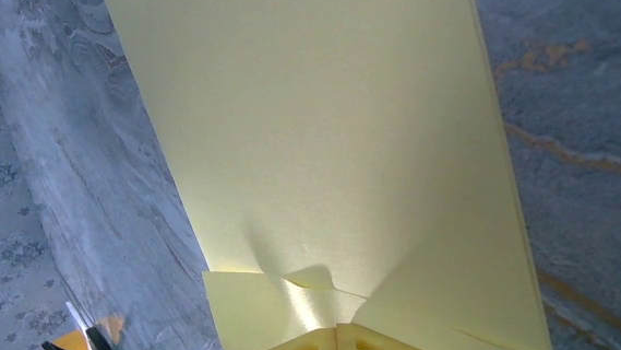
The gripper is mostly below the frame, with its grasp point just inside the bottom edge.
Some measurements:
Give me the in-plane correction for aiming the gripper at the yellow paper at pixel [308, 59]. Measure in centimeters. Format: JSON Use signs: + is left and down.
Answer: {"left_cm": 0.5, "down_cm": -6.0}
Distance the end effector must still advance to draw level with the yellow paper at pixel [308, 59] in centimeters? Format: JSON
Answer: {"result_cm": 0.7}
